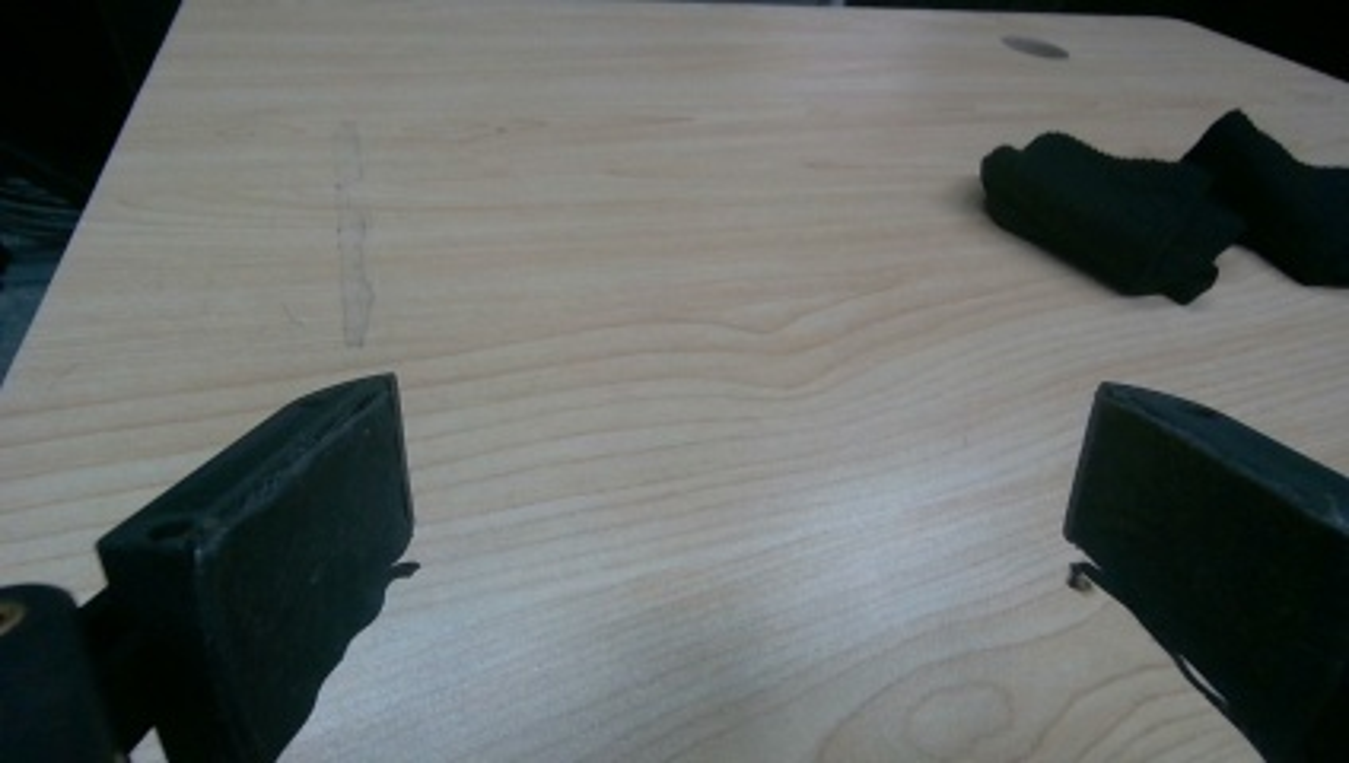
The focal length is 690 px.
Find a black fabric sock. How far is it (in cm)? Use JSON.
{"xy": [1118, 214], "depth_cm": 25.6}
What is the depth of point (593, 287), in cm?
22.7
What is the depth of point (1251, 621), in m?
0.067
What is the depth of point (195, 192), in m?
0.240
